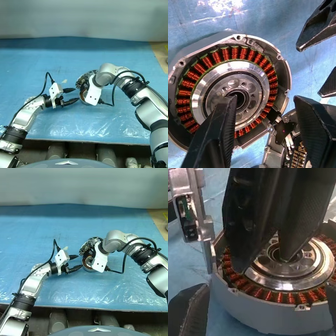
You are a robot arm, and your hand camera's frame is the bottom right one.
| the housing located at 284,305 / the lid located at 182,179 distance | 0.075 m |
| the point at 306,261 observed depth | 0.146 m |
| the lid located at 182,179 z distance from camera | 0.107 m |
